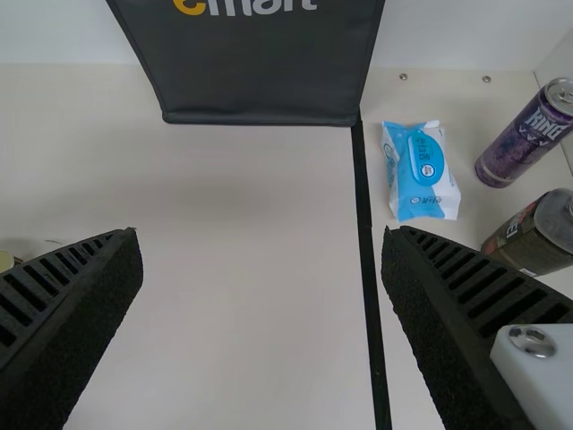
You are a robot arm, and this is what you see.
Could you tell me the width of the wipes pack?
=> 74 mm
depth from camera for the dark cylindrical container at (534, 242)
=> 352 mm
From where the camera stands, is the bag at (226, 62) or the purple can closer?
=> the purple can
